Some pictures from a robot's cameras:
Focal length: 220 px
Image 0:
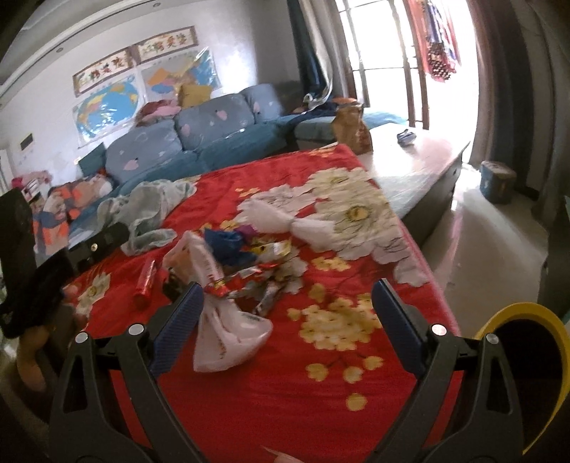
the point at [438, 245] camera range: 0.96 metres
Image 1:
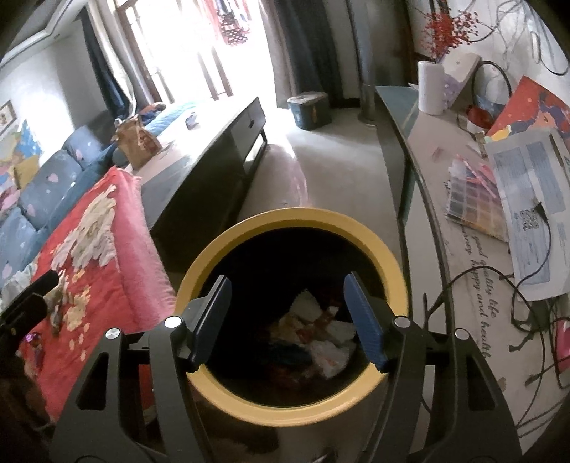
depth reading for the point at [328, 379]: 0.29 metres
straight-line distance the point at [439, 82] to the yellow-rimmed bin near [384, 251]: 0.72 metres
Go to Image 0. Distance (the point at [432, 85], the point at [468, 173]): 1.11 metres
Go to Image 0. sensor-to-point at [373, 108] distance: 2.14 metres
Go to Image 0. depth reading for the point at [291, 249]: 0.32 metres
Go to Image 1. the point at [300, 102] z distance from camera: 1.43 metres
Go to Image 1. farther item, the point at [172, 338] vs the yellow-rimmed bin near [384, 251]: the yellow-rimmed bin near [384, 251]
